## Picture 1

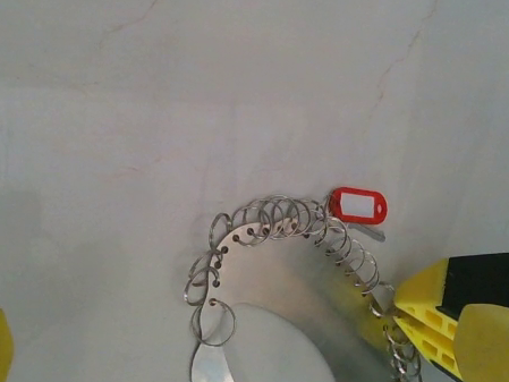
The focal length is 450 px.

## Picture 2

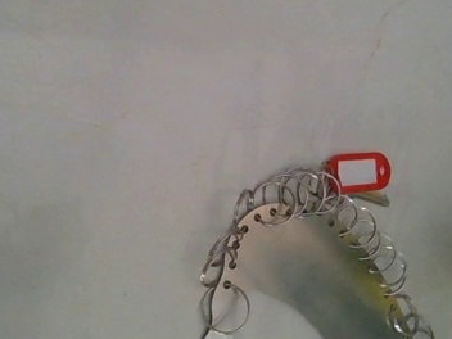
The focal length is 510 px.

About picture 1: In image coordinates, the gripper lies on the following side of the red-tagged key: left.
